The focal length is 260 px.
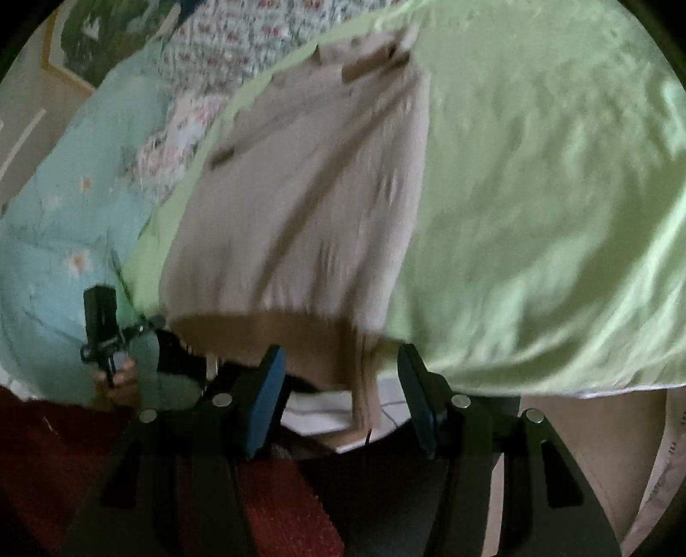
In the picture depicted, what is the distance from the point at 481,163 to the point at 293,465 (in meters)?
0.339

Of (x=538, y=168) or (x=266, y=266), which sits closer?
(x=538, y=168)

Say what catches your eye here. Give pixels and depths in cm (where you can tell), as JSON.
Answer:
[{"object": "sweater", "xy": [309, 206]}, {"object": "green sheet", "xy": [536, 193], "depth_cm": 8.3}]

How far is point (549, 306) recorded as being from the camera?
76 millimetres

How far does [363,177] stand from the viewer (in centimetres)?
13.8

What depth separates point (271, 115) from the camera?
1.275ft

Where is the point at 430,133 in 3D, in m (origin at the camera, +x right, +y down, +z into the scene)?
(0.054, -0.089, 0.134)

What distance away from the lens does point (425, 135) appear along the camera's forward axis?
0.129 metres

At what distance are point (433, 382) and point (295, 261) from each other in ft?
0.359

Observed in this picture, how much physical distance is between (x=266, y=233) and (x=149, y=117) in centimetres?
84.7

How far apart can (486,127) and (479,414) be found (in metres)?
0.139

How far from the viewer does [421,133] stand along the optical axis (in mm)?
126

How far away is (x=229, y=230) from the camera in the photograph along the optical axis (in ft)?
0.907

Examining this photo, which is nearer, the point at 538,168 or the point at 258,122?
the point at 538,168

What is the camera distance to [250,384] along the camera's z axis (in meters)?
0.087

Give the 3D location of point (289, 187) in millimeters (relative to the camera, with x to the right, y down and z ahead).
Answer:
(-47, -88, 230)

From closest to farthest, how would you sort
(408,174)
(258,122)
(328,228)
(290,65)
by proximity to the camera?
(408,174) → (328,228) → (258,122) → (290,65)

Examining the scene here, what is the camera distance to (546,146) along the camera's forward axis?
0.274 feet
